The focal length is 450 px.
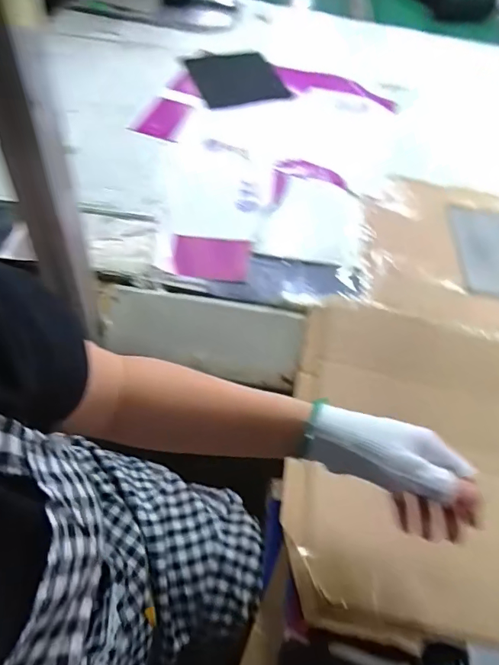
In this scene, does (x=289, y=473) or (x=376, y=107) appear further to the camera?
(x=376, y=107)

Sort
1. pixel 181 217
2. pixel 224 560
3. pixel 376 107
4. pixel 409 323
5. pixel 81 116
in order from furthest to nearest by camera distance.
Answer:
pixel 376 107 > pixel 81 116 > pixel 181 217 > pixel 409 323 > pixel 224 560

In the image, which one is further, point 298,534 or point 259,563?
point 259,563

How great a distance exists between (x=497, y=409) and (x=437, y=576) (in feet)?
0.69

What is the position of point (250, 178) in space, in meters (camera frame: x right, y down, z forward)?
(0.001, -0.282, 0.808)

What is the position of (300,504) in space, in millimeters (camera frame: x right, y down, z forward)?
(50, 173, 478)

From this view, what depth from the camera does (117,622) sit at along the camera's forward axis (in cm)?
41.6

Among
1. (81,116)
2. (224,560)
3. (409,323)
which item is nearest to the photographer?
(224,560)

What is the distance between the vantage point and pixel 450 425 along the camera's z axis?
0.57 metres

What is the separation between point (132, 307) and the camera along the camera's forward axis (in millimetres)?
602

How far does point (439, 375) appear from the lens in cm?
59.6

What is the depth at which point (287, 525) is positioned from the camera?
0.47m

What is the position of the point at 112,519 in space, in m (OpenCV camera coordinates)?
(-0.148, 0.200, 0.495)

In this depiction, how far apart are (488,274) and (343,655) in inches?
23.08

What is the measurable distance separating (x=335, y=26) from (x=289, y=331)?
3.308ft

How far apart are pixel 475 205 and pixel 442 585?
2.089ft

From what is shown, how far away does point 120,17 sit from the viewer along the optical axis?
1.07 m

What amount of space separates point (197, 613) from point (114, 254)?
469 mm

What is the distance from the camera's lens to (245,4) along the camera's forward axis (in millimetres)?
1243

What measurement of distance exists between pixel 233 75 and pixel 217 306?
2.229ft

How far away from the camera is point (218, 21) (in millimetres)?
1196

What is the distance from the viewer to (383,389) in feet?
1.95

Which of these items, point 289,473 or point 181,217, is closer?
point 289,473
